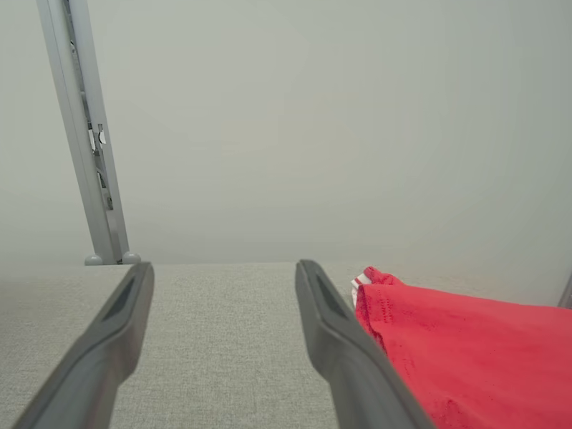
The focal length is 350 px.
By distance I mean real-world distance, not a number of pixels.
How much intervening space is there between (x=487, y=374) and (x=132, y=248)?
2.105 feet

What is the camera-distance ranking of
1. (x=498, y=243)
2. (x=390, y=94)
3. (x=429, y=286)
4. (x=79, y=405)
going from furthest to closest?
(x=498, y=243)
(x=390, y=94)
(x=429, y=286)
(x=79, y=405)

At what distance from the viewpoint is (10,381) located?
0.218 meters

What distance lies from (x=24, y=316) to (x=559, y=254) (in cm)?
93.7

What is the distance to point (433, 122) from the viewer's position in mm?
676

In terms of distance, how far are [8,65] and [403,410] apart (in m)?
0.743

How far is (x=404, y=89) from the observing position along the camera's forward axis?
65.1 centimetres

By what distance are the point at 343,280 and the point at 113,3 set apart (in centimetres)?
55.6

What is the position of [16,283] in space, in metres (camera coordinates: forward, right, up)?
(0.349, -0.306, -0.078)

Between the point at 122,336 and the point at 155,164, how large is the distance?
61.9 centimetres

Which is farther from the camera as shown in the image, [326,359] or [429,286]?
[429,286]

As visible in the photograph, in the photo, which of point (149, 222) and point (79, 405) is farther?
point (149, 222)

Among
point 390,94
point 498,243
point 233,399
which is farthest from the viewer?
point 498,243

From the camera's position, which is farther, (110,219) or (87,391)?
(110,219)

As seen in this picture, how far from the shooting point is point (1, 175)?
0.592 metres

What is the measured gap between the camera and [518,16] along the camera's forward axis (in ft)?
2.078

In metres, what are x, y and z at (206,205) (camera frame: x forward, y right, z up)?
(0.681, -0.157, 0.020)

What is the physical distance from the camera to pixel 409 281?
1.357 ft

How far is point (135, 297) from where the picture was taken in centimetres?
8.4

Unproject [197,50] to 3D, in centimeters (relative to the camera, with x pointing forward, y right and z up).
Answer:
(58.9, -14.9, 27.4)

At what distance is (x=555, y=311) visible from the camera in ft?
1.025

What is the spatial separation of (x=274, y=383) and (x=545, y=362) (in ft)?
0.587

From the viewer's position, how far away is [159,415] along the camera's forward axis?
0.208 m
